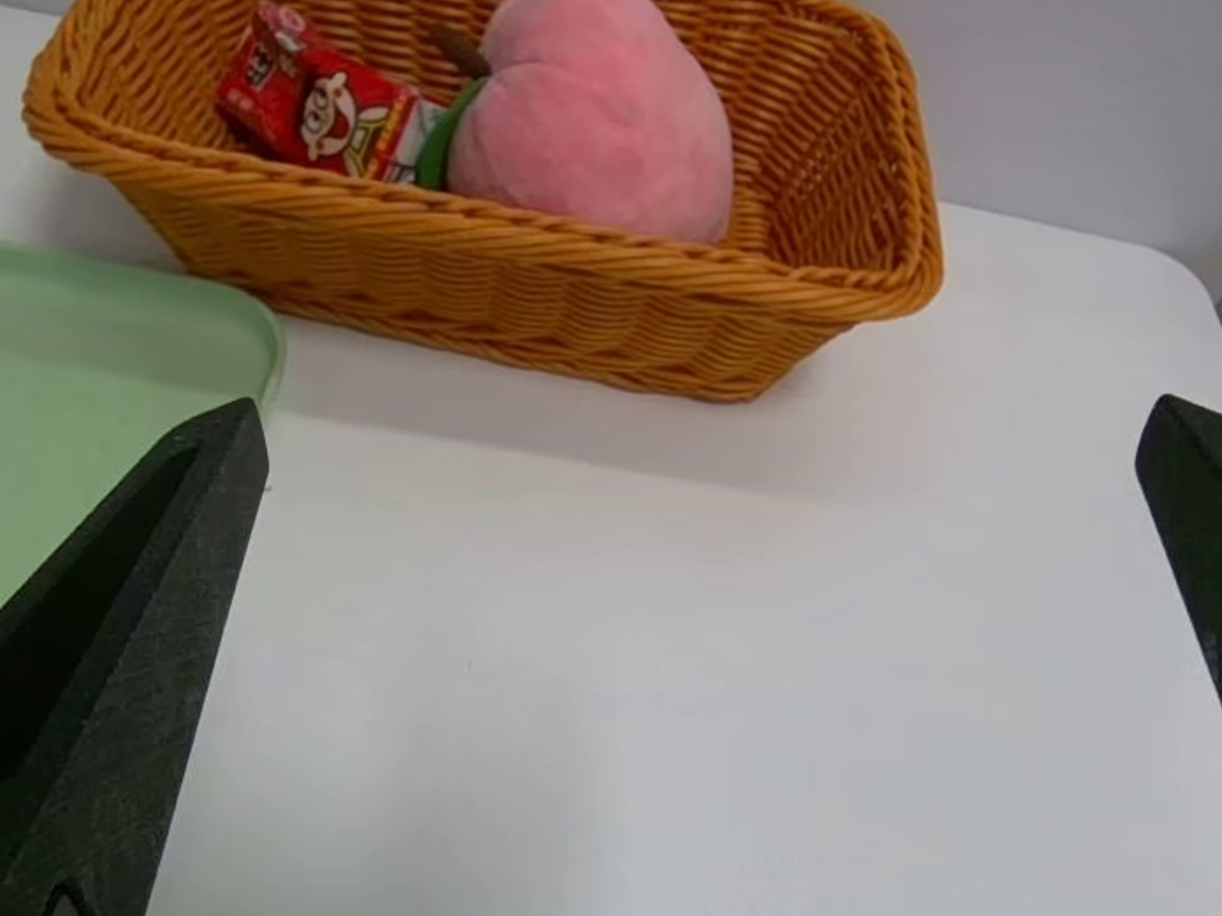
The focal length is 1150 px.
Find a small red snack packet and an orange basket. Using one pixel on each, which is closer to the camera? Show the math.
Small red snack packet: pixel (336, 118), depth ≈ 41.2 cm
Orange basket: pixel (429, 268), depth ≈ 37.0 cm
Comparison: 37.0 < 41.2
Closer: orange basket
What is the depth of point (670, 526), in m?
0.39
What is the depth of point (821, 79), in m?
0.47
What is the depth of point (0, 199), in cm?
42.9
